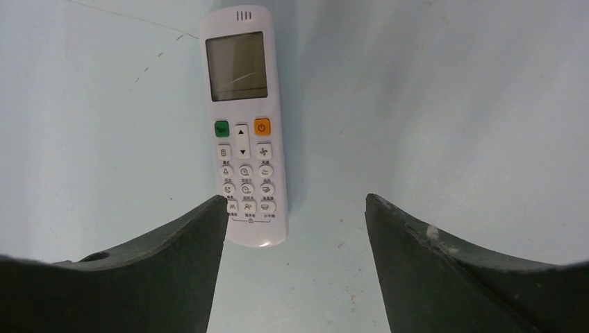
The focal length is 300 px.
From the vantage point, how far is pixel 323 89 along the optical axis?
0.181m

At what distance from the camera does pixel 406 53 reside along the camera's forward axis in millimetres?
165

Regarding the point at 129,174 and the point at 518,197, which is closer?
the point at 518,197

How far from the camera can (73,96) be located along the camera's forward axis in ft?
0.753

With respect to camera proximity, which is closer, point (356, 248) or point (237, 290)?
point (356, 248)

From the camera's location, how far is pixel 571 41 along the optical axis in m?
0.146

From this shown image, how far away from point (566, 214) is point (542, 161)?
1.30 inches

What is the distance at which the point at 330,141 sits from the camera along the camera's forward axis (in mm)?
187

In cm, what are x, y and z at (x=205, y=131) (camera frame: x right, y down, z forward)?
(-6.3, -2.5, 20.7)

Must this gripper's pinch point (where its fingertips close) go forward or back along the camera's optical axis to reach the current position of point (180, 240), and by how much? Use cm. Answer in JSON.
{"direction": "back", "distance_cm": 6.1}

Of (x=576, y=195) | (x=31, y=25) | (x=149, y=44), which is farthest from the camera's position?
(x=31, y=25)

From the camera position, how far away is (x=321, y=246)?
20.4 centimetres

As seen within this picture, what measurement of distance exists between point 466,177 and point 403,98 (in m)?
0.059

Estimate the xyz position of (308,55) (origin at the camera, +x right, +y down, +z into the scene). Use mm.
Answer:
(7, -68, 179)

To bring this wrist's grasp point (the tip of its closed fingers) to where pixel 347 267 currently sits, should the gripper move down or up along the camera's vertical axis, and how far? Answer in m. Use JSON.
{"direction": "down", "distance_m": 0.051}

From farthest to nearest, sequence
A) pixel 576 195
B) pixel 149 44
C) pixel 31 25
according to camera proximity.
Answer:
pixel 31 25 → pixel 149 44 → pixel 576 195

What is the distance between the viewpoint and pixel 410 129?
0.174 meters

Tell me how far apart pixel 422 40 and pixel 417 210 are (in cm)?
9.8

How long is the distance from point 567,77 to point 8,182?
42.0 centimetres

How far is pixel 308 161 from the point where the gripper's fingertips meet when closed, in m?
0.049

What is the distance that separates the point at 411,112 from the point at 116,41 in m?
0.206

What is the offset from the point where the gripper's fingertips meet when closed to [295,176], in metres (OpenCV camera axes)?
(0.000, -0.011, 0.048)

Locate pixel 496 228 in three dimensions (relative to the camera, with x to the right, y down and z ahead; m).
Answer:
(0.117, 0.036, 0.173)

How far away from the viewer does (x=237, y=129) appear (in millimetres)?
176

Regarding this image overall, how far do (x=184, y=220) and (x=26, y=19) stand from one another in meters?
0.243

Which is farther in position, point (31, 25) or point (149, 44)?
point (31, 25)

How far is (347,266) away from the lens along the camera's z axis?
0.202 m
